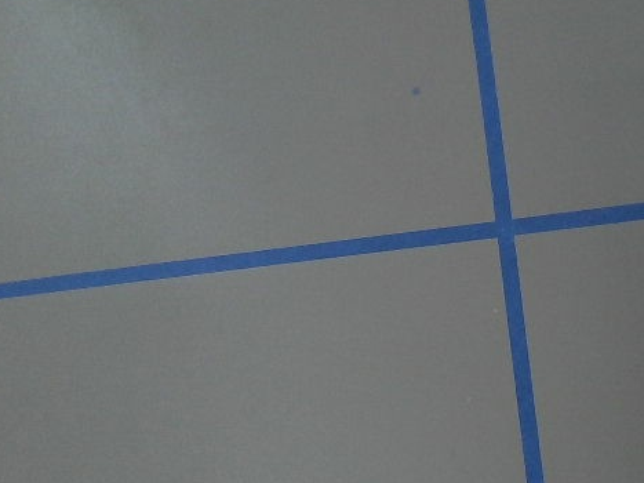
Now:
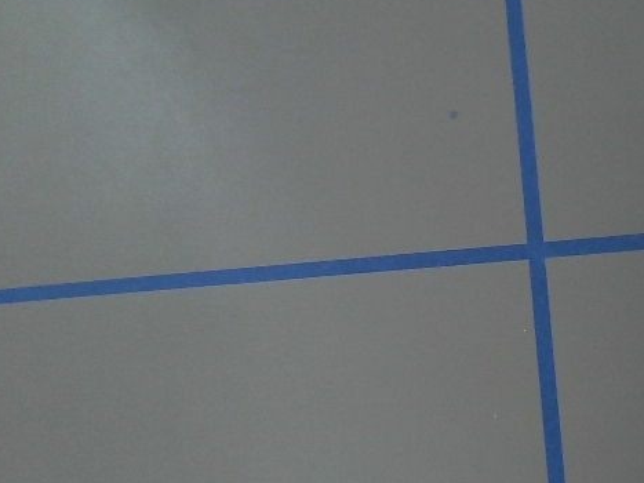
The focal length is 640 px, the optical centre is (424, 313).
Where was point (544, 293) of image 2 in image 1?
[514, 271]
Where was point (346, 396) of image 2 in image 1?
[316, 385]
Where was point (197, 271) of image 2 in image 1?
[156, 262]
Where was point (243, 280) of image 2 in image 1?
[204, 270]
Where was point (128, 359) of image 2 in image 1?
[87, 357]
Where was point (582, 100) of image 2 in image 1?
[545, 72]
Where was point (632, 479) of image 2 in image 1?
[609, 455]
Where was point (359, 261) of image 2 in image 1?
[323, 246]
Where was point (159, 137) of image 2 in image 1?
[109, 124]
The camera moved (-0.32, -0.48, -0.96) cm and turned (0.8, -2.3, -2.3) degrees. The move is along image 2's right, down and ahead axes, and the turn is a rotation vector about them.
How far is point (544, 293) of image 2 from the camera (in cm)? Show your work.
Match in image 1: (514, 271)
Lens distortion: small
Corrected for the turn = (514, 271) rotated by (-0.8, 2.3, 2.3) degrees = (542, 284)
Parallax in y = 284 − 293 = -9 px, too small to triangulate
Depth ≈ 39.8 cm
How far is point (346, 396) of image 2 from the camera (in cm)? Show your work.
Match in image 1: (316, 385)
Lens distortion: small
Corrected for the turn = (316, 385) rotated by (-0.8, 2.3, 2.3) degrees = (339, 390)
Parallax in x = 339 − 346 = -7 px, too small to triangulate
Depth ≈ 41.1 cm
